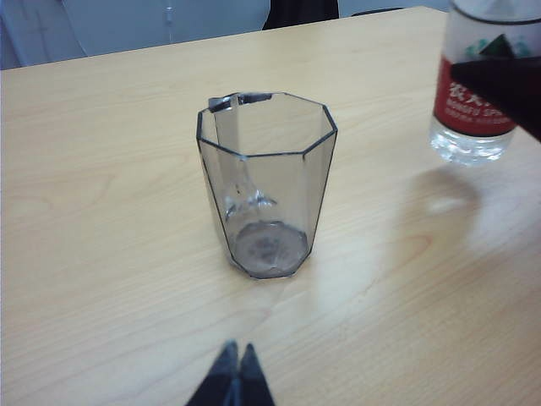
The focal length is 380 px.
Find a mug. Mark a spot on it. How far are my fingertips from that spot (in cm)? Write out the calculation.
Where the fingertips would meet: at (240, 357), depth ~ 9.5 cm
Mug: at (266, 182), depth ~ 20.2 cm
Ahead = object depth - fingertip depth = 20.2 - 9.5 = 10.7 cm
Right of the fingertips ~ 0.3 cm
Down from the fingertips ~ -4.9 cm
Straight-line distance = sqrt(ahead**2 + right**2 + down**2) = sqrt(10.7**2 + 0.3**2 + (-4.9)**2) = 11.8 cm
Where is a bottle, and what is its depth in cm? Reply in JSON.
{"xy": [469, 139], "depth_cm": 29.8}
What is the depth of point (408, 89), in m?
0.510
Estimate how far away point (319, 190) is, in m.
0.221
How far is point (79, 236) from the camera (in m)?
0.292
